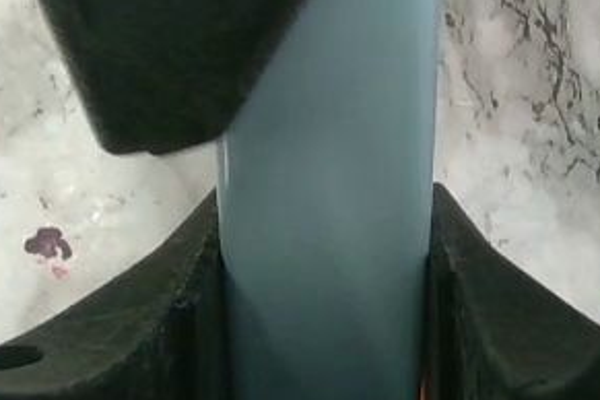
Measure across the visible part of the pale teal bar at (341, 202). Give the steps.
Actual span ≈ 2.6 cm
Edge pixels: (218, 196), (429, 207)
Apparent span = √((429 − 218)² + (207 − 196)²) = 211 px
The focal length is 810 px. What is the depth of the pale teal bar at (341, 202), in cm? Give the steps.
Depth = focal length × actual span / apparent span = 810 × 2.6 / 211 = 10.0 cm
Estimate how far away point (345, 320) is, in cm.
10.8
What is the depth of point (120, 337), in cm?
7.9
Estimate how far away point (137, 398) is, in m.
0.061
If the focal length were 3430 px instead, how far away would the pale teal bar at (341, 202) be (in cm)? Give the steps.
Depth = focal length × actual span / apparent span = 3430 × 2.6 / 211 = 42.3 cm
